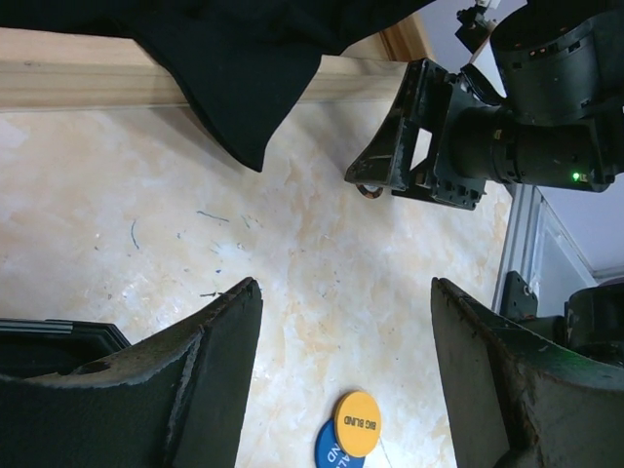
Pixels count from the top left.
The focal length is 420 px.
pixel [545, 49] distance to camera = 20.8 cm
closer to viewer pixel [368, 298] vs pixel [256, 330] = pixel [256, 330]
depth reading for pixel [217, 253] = 29.9 cm
